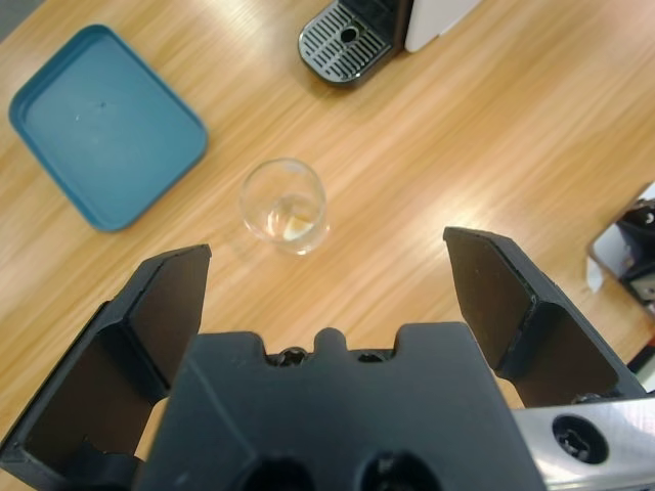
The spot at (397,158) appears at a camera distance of 32.7 centimetres.
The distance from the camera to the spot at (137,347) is 7.8 centimetres.
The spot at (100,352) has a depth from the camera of 7.0 centimetres.
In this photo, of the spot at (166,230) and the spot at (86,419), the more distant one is the spot at (166,230).
